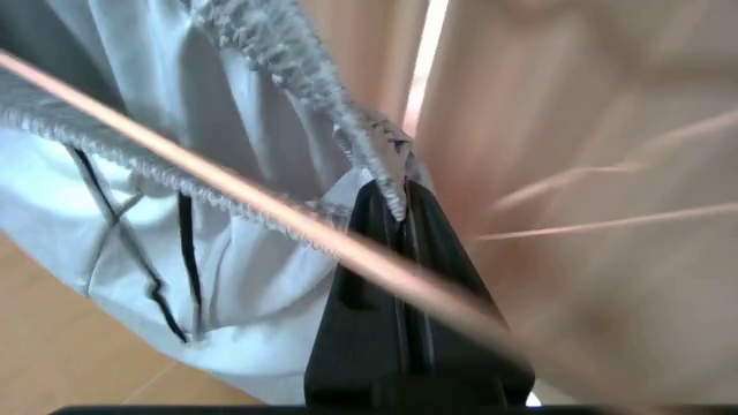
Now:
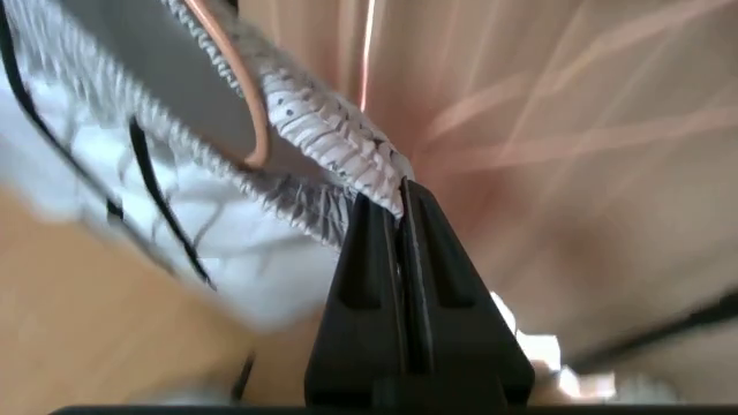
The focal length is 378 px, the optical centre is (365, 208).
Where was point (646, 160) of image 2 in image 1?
[701, 248]
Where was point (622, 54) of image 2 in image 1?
[677, 143]
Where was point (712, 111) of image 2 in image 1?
out of view
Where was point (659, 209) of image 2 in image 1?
[715, 300]
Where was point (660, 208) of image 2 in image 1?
[716, 299]
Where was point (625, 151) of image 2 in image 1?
[678, 237]
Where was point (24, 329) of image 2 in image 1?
[47, 356]
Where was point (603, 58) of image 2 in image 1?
[658, 145]
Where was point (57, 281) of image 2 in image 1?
[86, 311]
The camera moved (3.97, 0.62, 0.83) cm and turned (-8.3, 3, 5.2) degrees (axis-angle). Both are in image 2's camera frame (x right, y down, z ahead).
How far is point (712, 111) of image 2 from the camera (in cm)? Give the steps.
In image 1: out of view, so can't triangulate
Depth by eye ≈ 47.6 cm
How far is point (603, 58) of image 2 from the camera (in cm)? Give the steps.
In image 1: (658, 145)
Lens distortion: small
Corrected for the turn = (658, 145) rotated by (8.3, -3, -5.2) degrees = (629, 65)
Parallax in x = 629 − 603 = 26 px
Pixels from centre = 629 − 365 = 264 px
Depth = (focal length × move right − pixels from centre × move ahead) ÷ parallax = (378 × 3.97 − 264 × 0.83) ÷ 26 = (1500.66 − 219.12) ÷ 26 = 1281.54 ÷ 26 = 49.3 cm
